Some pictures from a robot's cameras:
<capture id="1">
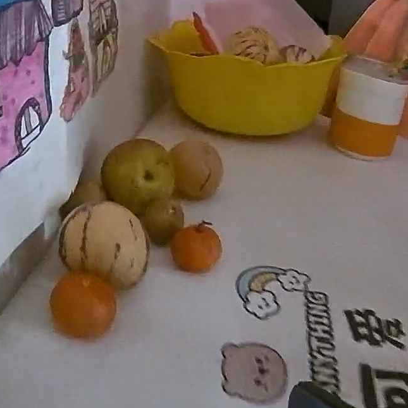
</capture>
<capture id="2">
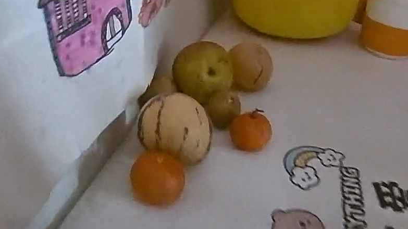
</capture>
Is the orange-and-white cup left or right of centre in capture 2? Right
